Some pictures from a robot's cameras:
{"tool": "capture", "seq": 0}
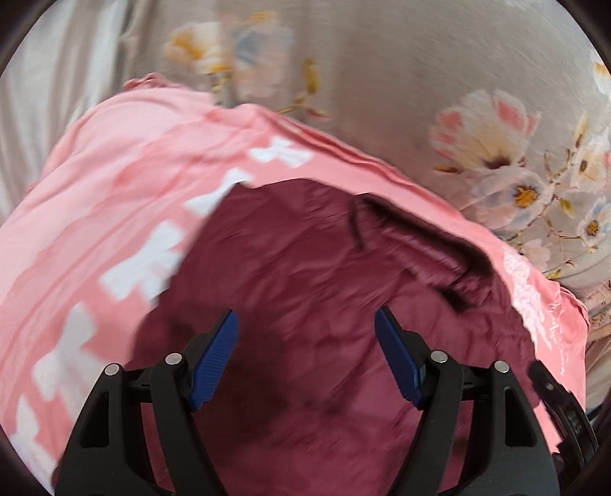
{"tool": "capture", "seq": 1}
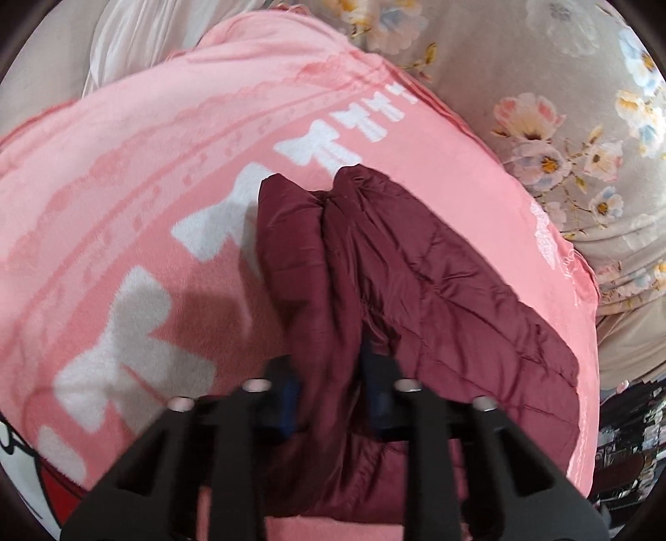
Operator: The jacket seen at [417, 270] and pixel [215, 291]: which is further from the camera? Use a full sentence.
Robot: Between the jacket seen at [417, 270] and pixel [215, 291], the object deeper in the scene is the jacket seen at [417, 270].
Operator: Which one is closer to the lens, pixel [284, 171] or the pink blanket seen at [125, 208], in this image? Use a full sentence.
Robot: For pixel [284, 171] versus the pink blanket seen at [125, 208], closer to the camera is the pink blanket seen at [125, 208].
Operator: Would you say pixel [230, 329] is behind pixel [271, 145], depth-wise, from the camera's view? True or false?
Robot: False.
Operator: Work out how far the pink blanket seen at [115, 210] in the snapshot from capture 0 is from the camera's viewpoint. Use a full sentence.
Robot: The picture puts the pink blanket seen at [115, 210] in the snapshot from capture 0 at a depth of 234 millimetres.
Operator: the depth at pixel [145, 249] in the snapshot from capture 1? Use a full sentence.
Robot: Pixel [145, 249] in the snapshot from capture 1 lies at roughly 149 millimetres from the camera.
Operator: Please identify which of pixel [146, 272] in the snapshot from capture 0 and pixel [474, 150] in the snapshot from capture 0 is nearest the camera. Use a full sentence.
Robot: Of pixel [146, 272] in the snapshot from capture 0 and pixel [474, 150] in the snapshot from capture 0, the shallower in depth is pixel [146, 272] in the snapshot from capture 0.
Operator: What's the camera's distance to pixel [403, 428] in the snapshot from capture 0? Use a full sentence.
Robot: The depth of pixel [403, 428] in the snapshot from capture 0 is 142 millimetres.
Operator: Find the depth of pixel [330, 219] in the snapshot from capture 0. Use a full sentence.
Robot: The camera depth at pixel [330, 219] in the snapshot from capture 0 is 292 millimetres.
